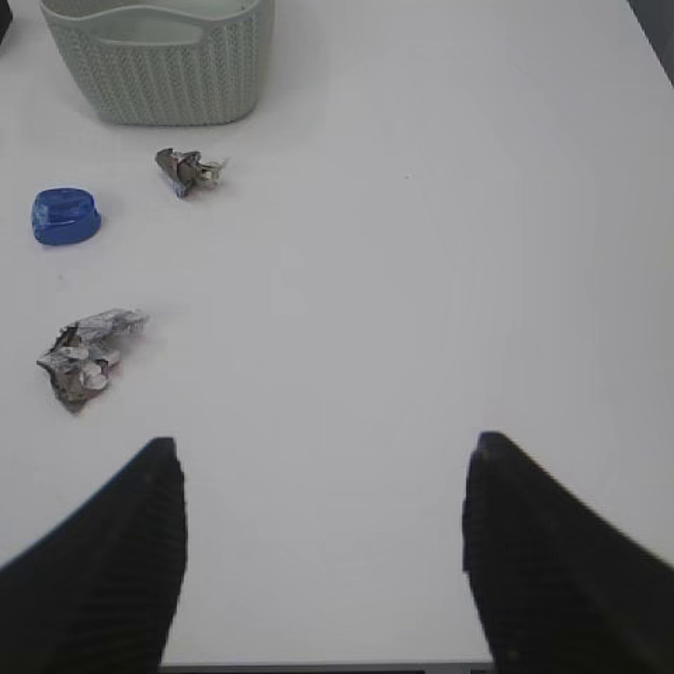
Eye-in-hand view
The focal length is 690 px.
Looking down the gripper's axis, the fingertips are behind the scrap at pixel column 89, row 360 by 0.238m.
Horizontally, the scrap at pixel column 89, row 360 is offset from the gripper to the left.
